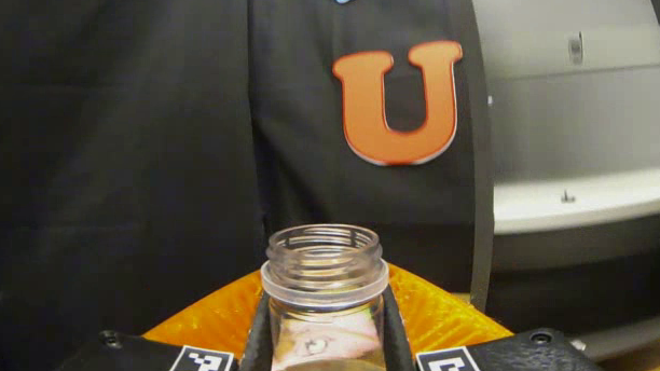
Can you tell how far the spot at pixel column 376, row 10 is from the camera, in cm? 71.7
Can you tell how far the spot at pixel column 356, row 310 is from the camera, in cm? 10.7
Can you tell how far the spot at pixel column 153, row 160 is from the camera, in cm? 71.6
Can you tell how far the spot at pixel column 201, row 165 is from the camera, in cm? 79.5
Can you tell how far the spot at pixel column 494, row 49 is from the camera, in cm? 43.7
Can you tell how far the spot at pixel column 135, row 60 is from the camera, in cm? 64.6
